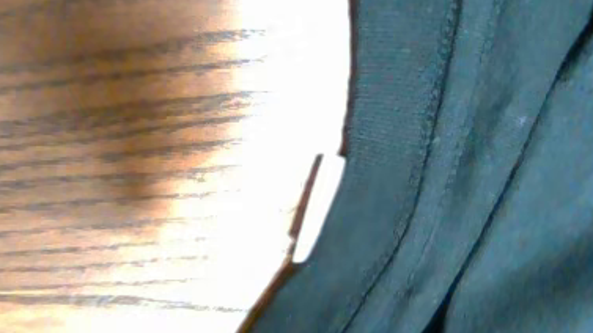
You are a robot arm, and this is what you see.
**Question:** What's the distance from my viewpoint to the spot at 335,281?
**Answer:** The spot at 335,281 sits about 0.126 m away.

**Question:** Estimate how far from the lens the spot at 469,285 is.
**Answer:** It's 0.134 m away.

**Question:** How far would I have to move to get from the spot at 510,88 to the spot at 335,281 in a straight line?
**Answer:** Just about 0.061 m.

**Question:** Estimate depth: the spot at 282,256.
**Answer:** Approximately 0.123 m.

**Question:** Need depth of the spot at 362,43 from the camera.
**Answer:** I'd say 0.114 m.

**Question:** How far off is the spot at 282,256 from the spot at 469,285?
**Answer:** Looks like 0.051 m.

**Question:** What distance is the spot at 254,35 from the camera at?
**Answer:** 0.110 m from the camera.

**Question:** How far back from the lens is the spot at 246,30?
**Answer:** That's 0.109 m.

